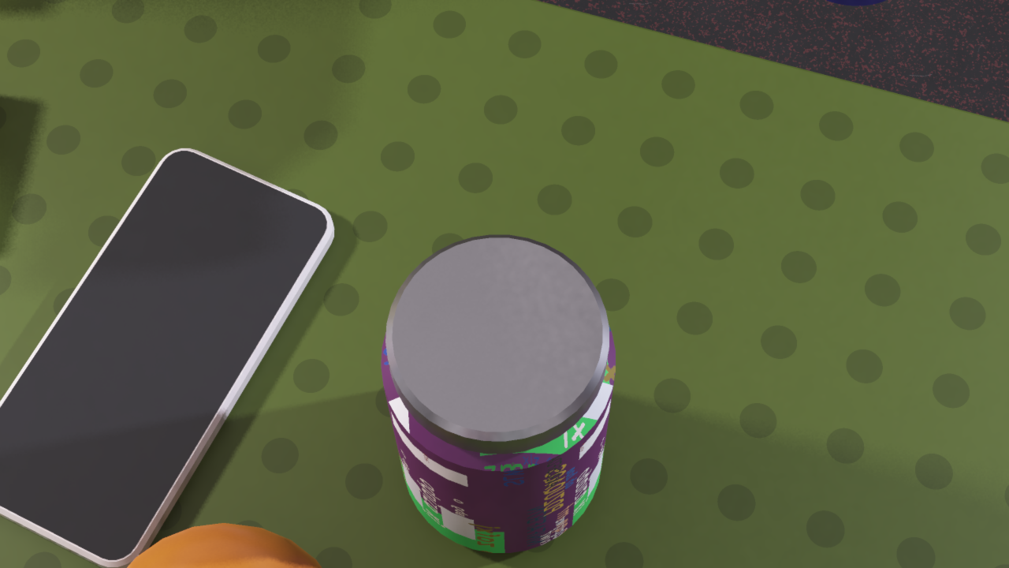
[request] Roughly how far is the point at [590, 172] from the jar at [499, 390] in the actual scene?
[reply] 178 millimetres.
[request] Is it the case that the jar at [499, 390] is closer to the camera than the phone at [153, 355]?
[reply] Yes.
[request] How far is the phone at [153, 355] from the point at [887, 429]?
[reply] 259 millimetres.
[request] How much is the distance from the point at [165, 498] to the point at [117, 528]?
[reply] 18 millimetres.
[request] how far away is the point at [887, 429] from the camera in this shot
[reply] 551 millimetres.
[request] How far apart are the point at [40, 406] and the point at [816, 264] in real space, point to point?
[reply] 282 millimetres.
